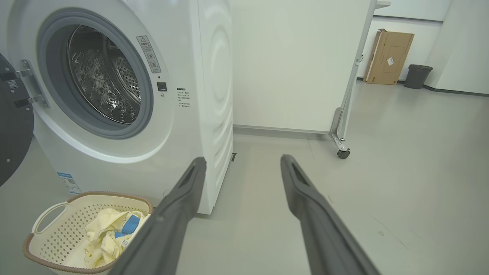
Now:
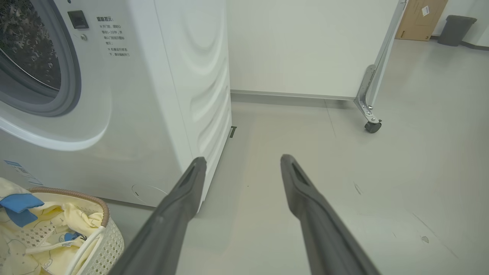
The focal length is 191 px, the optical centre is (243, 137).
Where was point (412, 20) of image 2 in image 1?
[380, 68]
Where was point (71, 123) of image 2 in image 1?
[132, 144]
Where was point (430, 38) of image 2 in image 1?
[397, 82]
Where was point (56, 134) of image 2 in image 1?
[116, 152]
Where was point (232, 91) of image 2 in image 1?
[234, 125]
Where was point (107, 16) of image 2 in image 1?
[183, 88]
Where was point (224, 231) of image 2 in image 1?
[230, 228]
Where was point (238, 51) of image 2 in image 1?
[238, 96]
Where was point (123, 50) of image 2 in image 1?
[187, 104]
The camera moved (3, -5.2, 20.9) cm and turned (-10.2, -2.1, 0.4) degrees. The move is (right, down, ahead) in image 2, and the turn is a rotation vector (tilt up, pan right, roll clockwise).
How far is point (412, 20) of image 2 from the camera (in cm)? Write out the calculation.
Same point in image 1: (380, 68)
Lens distortion: too large to triangulate
Depth by eye ≈ 209.9 cm
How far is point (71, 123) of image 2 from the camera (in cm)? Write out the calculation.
Same point in image 1: (132, 144)
Lens distortion: too large to triangulate
Depth by eye ≈ 37.6 cm
